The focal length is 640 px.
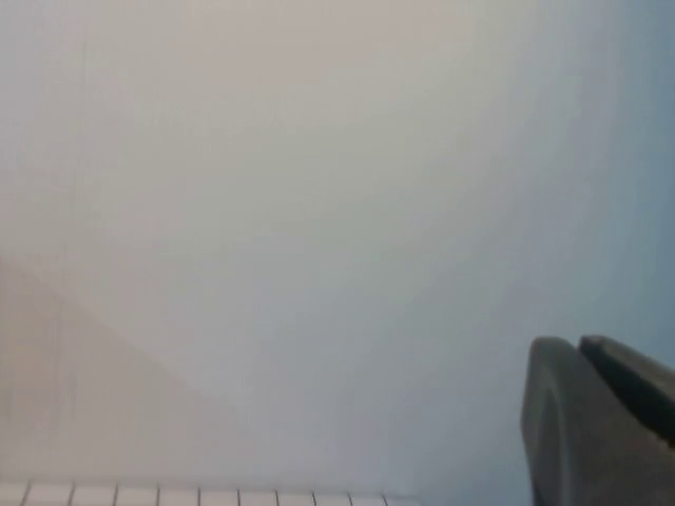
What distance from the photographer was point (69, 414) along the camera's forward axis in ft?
2.328

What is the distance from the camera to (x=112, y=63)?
58.7 centimetres

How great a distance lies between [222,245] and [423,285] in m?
0.226

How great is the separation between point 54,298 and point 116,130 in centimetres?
19.0

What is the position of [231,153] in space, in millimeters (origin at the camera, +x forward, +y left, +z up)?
(631, 96, 106)

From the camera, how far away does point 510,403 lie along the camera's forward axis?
2.559ft

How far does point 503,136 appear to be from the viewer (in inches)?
26.22

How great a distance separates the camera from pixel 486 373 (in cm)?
76.0

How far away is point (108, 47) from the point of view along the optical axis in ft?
1.910

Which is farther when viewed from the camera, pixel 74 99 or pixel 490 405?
pixel 490 405

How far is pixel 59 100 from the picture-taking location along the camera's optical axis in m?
0.592

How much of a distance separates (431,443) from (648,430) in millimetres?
734

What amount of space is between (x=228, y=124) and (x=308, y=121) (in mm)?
79

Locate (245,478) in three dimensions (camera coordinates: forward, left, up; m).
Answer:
(0.765, 0.100, -0.261)

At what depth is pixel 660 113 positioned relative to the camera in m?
0.683

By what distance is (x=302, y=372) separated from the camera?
72.8cm

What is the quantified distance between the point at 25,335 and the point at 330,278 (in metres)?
0.324

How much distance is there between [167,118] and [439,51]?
273 millimetres

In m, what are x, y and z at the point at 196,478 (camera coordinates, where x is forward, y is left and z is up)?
(0.757, 0.156, -0.258)
